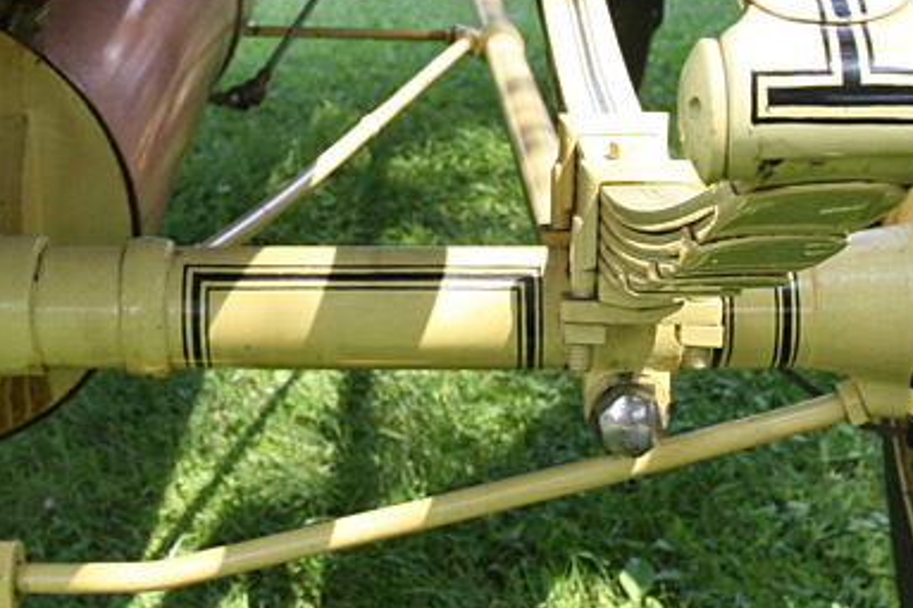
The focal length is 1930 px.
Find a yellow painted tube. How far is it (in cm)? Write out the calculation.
Location: (432, 511)
Endpoints: (22, 592), (842, 416)
Size in pixels = √((842 - 22)² + (592 - 416)²) = 839 px
Physical size ≈ 44.7 cm
Depth = focal length × physical size / size in pixels = 1930 × 44.7 / 839 = 102.8 cm
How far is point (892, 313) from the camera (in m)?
0.969
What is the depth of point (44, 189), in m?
1.176
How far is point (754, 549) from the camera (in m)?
1.563
